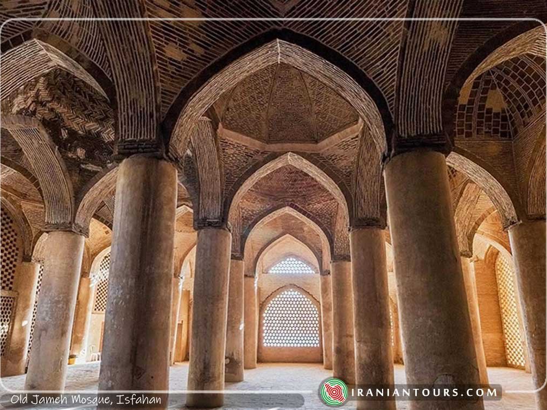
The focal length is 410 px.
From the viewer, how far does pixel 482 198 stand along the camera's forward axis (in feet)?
34.9

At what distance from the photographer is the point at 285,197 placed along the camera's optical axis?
12148 mm

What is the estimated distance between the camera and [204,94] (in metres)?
6.12

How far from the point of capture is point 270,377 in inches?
481

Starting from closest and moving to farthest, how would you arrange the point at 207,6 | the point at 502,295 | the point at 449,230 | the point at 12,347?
the point at 449,230
the point at 207,6
the point at 12,347
the point at 502,295

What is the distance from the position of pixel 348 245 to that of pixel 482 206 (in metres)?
3.78

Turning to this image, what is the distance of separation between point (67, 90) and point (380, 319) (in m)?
7.59

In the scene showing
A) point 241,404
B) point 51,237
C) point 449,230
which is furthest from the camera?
point 51,237

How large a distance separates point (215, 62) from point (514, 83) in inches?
218

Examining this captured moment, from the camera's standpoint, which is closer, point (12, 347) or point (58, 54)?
point (58, 54)

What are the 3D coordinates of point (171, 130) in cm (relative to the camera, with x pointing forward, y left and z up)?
(569, 142, 104)

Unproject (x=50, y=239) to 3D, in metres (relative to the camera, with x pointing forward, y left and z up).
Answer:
(8.75, 4.80, -0.75)

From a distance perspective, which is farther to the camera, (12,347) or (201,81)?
(12,347)

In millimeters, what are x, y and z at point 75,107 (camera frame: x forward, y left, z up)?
(8412, 4090, 2015)

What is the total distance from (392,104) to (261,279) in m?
15.7

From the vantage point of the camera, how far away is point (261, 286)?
66.3 ft

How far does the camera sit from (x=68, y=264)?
8514 mm

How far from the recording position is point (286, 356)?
62.1 ft

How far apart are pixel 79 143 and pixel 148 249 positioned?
5.16m

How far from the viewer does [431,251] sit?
15.4 feet

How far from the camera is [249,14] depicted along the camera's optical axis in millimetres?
5981

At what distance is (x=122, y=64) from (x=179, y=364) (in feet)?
47.0

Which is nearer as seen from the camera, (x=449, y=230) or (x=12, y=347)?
(x=449, y=230)
